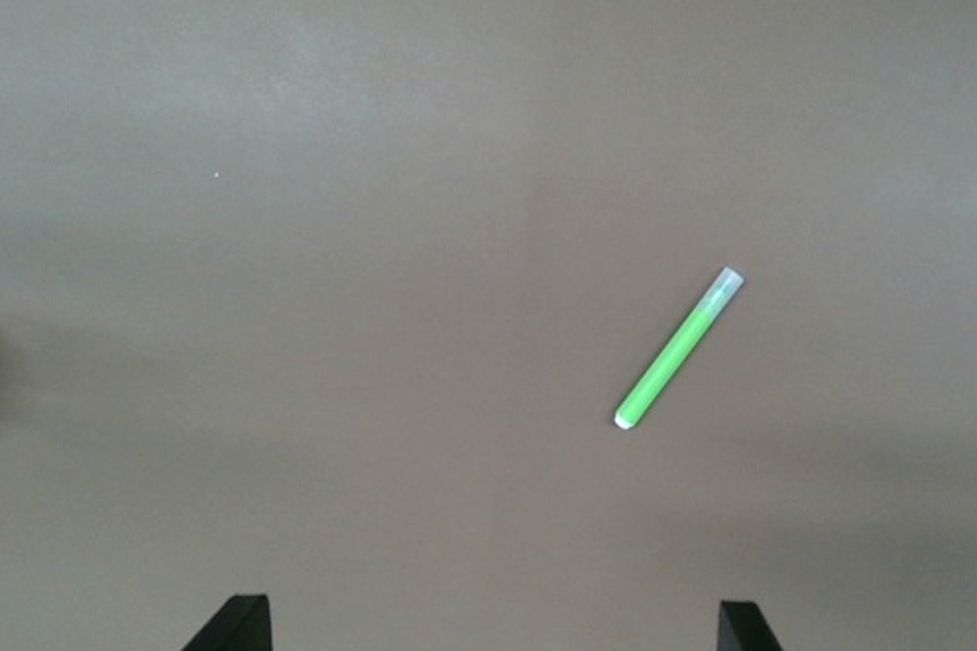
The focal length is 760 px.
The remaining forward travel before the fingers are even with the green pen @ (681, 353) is thirty-six centimetres.
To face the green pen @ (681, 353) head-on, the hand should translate ten centimetres right and one centimetre up.
